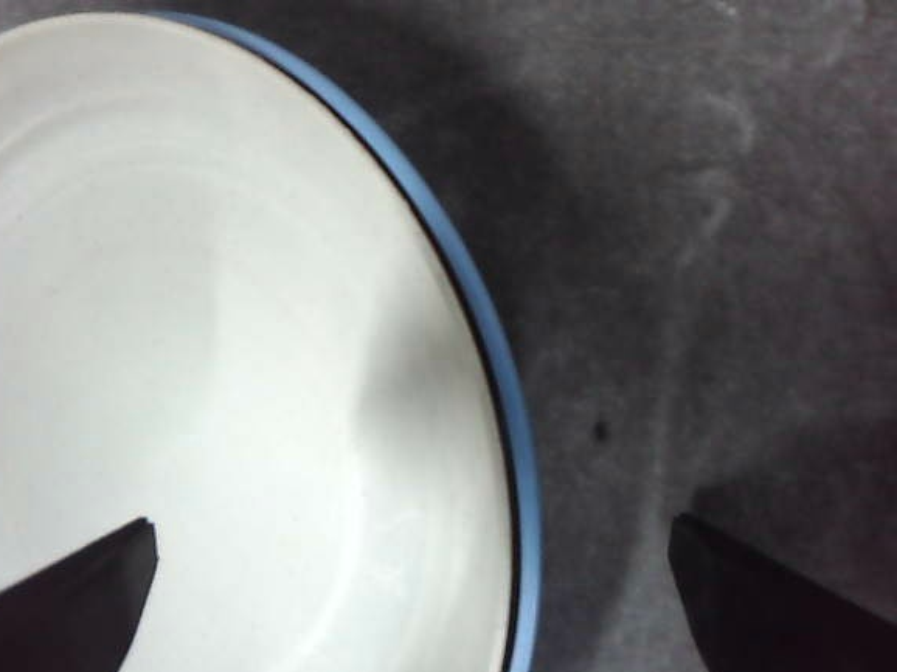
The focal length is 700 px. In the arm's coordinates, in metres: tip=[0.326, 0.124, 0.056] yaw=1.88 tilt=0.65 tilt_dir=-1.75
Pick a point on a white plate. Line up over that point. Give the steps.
White plate: at (188, 318)
Where the gripper would land: (457, 519)
Gap right in the image ≈ -0.075 m
Gap up in the image ≈ 0.038 m
Image right, in the arm's axes = (cos(yaw), sin(yaw)) = (cos(1.88), sin(1.88)) = (-0.304, 0.953)
Image up, in the arm's axes = (-sin(yaw), cos(yaw)) = (-0.953, -0.304)
Move = gap right × image right + gap up × image up = -0.075 × (-0.304, 0.953) + 0.038 × (-0.953, -0.304) = (-0.013, -0.083) m
Target = tip + move = (0.326, 0.124) + (-0.013, -0.083) = (0.313, 0.041) m
Distance to move = √((-0.013)² + (-0.083)²) = 0.084 m
Lined up to begin with (within 0.02 m)? 0.084 ≥ 0.02, so no
